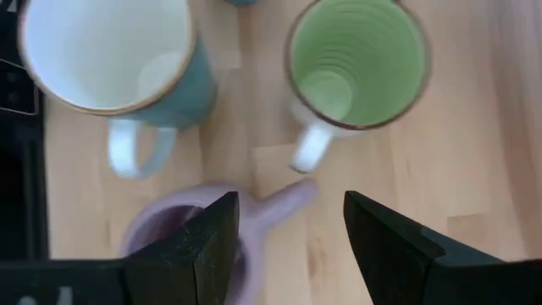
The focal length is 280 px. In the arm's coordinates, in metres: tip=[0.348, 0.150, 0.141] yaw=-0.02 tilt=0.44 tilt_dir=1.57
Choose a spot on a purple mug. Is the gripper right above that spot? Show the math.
Purple mug: pixel (251, 222)
Spot straight below the gripper: (286, 192)
Error right in the picture ≈ -0.021 m
Error up in the picture ≈ -0.016 m
Picture right, in the arm's axes = (cos(yaw), sin(yaw)) = (cos(-0.02), sin(-0.02)) = (1.000, -0.020)
Picture up, in the arm's axes = (-sin(yaw), cos(yaw)) = (0.020, 1.000)
Move = error right · picture right + error up · picture up = -0.021 · (1.000, -0.020) + (-0.016) · (0.020, 1.000) = (-0.021, -0.016) m
New position = tip + move = (0.348, 0.150) + (-0.021, -0.016) = (0.327, 0.134) m
Distance to move = √((-0.021)² + (-0.016)²) = 0.026 m
Lined up (within 0.02 m)? 0.026 ≥ 0.02, so no
